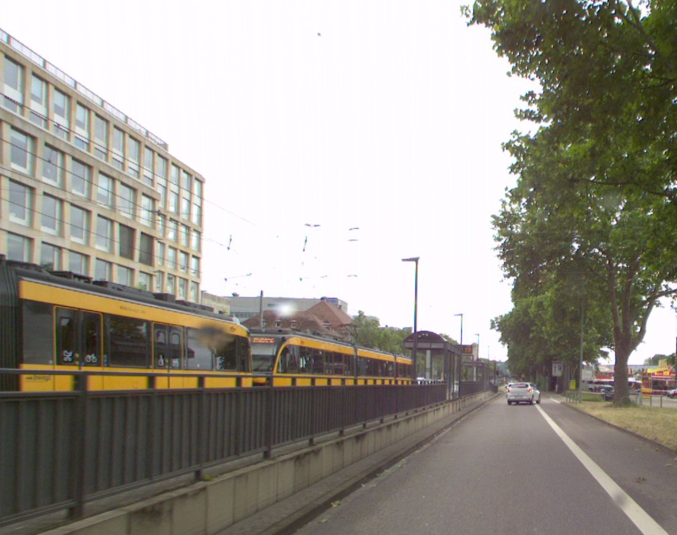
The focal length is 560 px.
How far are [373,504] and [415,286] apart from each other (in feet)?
36.3

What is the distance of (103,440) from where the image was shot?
14.3 feet

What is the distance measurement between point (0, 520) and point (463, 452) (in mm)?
9288

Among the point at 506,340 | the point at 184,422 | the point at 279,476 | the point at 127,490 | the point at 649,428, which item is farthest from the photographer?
the point at 506,340

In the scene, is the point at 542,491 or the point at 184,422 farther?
the point at 542,491

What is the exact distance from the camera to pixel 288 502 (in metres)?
6.54

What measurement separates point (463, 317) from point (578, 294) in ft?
37.1

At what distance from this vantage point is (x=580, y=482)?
7419 millimetres

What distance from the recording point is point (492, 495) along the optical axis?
266 inches

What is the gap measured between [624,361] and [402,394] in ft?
70.7

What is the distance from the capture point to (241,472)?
232 inches

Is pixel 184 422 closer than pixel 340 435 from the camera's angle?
Yes

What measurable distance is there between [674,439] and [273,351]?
19938 millimetres

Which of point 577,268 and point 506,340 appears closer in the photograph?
point 577,268

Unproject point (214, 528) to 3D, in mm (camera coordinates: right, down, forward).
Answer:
(-1095, 2334, 5360)

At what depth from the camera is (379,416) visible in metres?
11.9

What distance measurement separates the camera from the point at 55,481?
13.0 feet

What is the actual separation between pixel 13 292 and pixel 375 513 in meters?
11.2

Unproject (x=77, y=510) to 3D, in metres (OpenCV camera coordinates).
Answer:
(-1.62, 1.57, 4.09)

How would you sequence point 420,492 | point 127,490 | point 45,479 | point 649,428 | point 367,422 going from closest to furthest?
point 45,479, point 127,490, point 420,492, point 367,422, point 649,428

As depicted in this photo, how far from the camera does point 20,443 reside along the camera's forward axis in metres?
3.78

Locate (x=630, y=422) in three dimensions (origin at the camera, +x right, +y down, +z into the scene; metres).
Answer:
(9.34, 4.78, 16.20)

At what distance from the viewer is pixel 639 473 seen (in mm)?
7844
